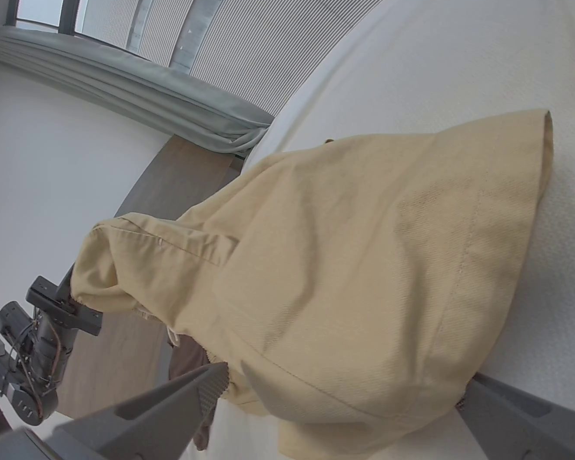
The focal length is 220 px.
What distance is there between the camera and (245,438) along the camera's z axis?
0.623 ft

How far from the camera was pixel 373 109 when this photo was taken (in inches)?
8.81

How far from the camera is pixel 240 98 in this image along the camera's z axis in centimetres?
117.1

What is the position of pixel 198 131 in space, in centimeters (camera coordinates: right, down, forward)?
(-50.3, -54.3, 120.4)

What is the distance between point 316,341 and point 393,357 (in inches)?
1.24

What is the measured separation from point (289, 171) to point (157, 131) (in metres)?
1.517

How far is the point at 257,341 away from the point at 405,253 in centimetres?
7.5

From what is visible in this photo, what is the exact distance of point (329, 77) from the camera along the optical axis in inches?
19.79

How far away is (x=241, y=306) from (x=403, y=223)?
0.286 ft

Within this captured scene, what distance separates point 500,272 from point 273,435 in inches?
8.32

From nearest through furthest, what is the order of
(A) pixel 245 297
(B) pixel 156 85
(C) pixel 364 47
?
1. (A) pixel 245 297
2. (C) pixel 364 47
3. (B) pixel 156 85

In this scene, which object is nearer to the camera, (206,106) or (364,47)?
(364,47)

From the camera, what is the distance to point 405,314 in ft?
0.213

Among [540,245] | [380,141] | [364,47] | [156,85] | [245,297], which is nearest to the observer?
[540,245]

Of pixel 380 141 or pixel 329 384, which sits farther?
pixel 380 141

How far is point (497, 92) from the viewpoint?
9.1cm

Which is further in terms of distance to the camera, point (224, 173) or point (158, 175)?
point (224, 173)

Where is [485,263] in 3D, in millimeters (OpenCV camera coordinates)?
(63, 10, 55)

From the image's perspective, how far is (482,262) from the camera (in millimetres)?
56

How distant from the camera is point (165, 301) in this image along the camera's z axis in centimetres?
19.0

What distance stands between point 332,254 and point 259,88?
1.336m

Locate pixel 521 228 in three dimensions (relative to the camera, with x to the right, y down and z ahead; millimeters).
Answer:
(76, -3, 50)

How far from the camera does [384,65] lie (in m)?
0.252
